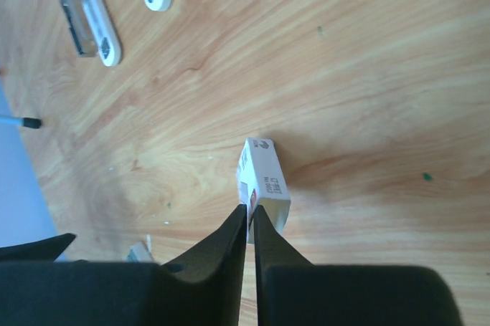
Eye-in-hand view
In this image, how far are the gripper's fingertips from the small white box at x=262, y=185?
1.4 cm

